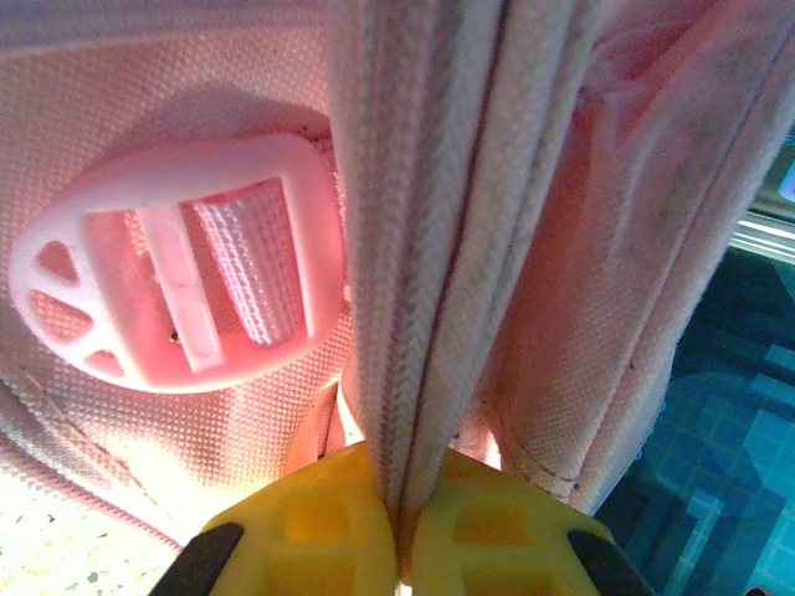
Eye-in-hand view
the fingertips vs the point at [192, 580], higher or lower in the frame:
higher
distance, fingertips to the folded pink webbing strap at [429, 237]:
5.4cm
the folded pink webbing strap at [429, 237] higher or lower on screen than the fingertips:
higher
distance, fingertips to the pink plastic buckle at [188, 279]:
5.3cm
